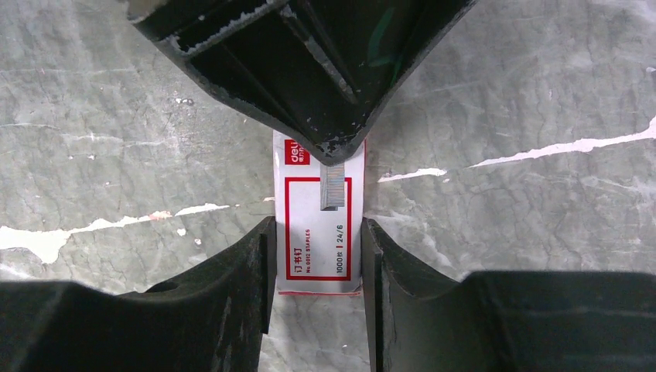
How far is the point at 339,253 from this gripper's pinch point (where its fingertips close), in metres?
0.016

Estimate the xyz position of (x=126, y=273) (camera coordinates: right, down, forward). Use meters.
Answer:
(-0.098, 0.042, 0.156)

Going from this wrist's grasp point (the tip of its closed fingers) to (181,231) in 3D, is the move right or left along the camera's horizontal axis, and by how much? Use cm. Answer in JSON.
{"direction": "left", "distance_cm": 6.5}

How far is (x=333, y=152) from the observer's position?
12.0 cm

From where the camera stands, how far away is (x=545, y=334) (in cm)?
3.0

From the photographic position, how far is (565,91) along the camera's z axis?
14.7 centimetres

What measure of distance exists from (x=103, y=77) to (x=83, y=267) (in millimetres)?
88

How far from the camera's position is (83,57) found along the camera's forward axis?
146 mm

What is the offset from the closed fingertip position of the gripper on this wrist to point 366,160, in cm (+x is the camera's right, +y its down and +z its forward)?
(2.0, -3.0, 0.1)

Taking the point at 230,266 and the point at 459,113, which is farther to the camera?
the point at 459,113

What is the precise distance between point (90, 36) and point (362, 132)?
0.129 meters

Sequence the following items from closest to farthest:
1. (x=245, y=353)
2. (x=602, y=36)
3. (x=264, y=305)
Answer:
(x=245, y=353)
(x=264, y=305)
(x=602, y=36)

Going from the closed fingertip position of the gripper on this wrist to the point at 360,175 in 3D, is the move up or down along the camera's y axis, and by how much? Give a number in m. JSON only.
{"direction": "up", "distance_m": 0.022}

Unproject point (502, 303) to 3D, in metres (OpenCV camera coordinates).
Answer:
(0.016, 0.012, 0.032)

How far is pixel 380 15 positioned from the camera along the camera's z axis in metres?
0.078

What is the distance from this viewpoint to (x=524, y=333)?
31 mm

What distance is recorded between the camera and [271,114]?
9.0 centimetres

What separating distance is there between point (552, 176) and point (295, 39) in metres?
0.136

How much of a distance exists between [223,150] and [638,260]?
0.652 feet

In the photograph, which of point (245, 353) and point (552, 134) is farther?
point (552, 134)

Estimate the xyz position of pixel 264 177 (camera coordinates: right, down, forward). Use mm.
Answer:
(-31, -3, 151)

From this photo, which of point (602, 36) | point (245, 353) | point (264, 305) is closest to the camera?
point (245, 353)

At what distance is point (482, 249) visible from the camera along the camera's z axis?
0.155 meters

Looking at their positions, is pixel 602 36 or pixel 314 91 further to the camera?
pixel 602 36

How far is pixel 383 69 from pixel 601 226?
0.137 m

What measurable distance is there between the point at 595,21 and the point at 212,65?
16.5 cm

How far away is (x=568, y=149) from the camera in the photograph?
150mm
